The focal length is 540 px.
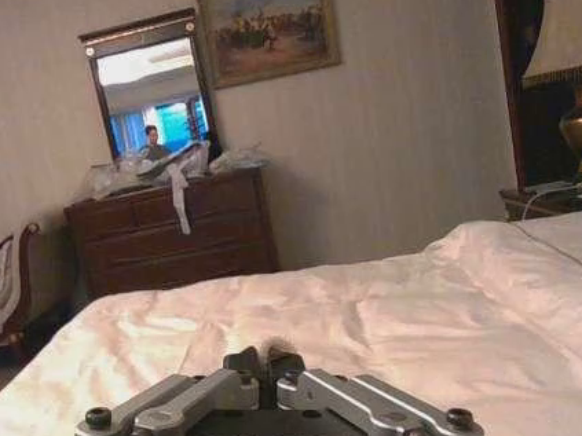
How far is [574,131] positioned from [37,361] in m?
2.131

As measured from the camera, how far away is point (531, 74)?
7.488 feet

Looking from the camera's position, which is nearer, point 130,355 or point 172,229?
point 130,355

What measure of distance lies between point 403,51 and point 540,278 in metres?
2.716

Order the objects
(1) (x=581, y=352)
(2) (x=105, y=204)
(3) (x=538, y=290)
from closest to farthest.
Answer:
(1) (x=581, y=352) → (3) (x=538, y=290) → (2) (x=105, y=204)

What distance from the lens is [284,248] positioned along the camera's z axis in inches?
143.56

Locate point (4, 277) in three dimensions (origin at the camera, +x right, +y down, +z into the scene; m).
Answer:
(-1.625, 0.335, 2.890)

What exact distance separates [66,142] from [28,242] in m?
0.930

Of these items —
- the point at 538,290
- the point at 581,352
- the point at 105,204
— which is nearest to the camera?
the point at 581,352

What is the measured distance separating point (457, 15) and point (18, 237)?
292.9 cm

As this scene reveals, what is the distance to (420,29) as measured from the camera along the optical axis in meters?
3.492

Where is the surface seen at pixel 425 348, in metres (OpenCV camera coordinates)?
(0.228, 0.224, 0.941)

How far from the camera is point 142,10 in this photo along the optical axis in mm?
3395

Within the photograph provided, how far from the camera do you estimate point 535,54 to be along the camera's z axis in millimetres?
2279

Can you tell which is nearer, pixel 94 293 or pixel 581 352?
pixel 581 352

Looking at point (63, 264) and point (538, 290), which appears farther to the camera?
point (63, 264)

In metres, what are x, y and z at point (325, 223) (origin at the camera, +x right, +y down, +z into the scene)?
(0.219, 0.039, 3.639)

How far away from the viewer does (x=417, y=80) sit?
3.535m

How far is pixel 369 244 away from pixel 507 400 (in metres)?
2.956

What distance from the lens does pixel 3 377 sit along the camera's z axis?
2.921 metres

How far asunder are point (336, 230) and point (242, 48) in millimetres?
1323

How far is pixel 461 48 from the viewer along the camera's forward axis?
3519 millimetres

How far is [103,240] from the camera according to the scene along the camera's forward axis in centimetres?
308.1
